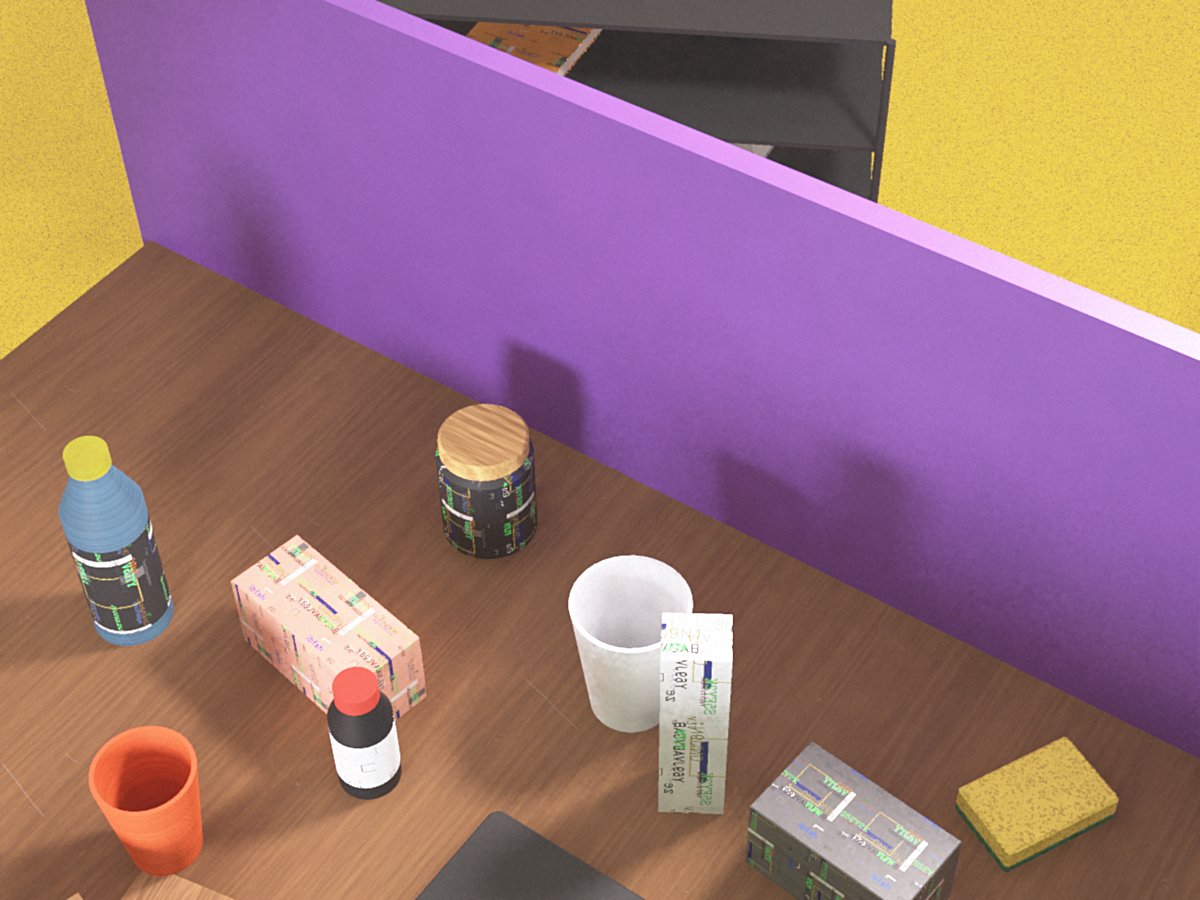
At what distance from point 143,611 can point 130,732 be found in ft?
0.514

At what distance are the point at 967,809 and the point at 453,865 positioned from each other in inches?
13.57

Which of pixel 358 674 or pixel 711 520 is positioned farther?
pixel 711 520

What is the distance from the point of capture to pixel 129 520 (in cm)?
136.2

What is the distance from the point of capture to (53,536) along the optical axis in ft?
4.982

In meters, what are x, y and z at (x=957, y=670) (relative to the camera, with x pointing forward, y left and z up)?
(1.420, -0.257, -0.158)

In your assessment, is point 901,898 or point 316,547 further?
point 316,547

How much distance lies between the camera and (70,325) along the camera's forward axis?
168.0 centimetres

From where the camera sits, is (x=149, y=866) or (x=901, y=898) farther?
(x=149, y=866)

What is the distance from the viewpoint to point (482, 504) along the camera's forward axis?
4.737ft

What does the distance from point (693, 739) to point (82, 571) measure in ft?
1.482

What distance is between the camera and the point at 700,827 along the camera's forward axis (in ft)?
4.378

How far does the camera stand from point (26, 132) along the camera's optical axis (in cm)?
312.5

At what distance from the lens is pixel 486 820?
52.19 inches

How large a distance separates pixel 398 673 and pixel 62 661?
26.1 cm

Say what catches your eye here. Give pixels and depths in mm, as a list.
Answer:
- sponge (1036,803): 1315 mm
- cup (625,620): 1392 mm

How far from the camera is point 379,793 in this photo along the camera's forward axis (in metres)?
1.350

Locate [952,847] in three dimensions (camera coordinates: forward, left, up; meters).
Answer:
(1.243, -0.222, -0.250)
